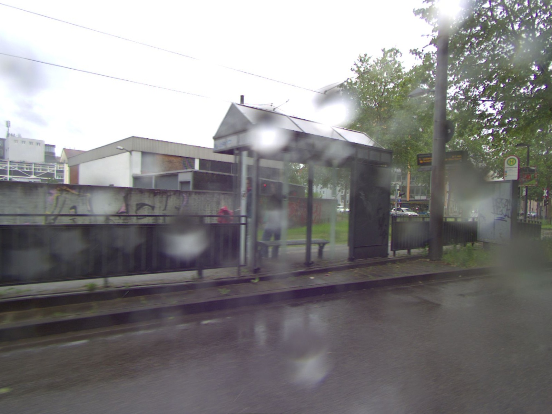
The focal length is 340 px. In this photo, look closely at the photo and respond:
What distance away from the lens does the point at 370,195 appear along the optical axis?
832 centimetres

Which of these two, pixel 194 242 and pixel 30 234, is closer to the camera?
pixel 194 242

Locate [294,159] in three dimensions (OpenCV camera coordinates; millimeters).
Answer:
(459, -1181, 8794)

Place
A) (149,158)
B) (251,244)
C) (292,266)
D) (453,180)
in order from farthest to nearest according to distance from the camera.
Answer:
(453,180) > (149,158) > (292,266) > (251,244)

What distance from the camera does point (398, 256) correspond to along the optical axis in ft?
28.7

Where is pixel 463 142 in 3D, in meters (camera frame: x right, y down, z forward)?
(30.14, -10.07, 56.82)

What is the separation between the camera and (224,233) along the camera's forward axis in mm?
5728

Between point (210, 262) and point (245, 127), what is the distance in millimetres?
2439

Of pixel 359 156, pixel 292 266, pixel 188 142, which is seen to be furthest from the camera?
pixel 188 142

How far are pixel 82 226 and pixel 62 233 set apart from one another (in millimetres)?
667

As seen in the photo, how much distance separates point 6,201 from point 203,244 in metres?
9.55

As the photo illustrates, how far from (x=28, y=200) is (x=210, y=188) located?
7.25 m

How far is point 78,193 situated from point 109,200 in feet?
3.69

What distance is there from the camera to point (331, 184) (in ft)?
24.2

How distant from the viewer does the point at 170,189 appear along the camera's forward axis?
47.3ft

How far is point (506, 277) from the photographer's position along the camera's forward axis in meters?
8.08

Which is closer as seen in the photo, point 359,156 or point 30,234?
point 359,156

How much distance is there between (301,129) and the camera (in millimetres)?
7151

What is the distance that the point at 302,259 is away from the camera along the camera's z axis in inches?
284

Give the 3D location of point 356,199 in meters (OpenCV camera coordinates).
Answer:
(1.84, -0.17, 7.94)

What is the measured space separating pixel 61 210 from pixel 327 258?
393 inches

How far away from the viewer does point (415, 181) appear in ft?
218

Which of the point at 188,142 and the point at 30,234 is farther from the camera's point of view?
the point at 188,142
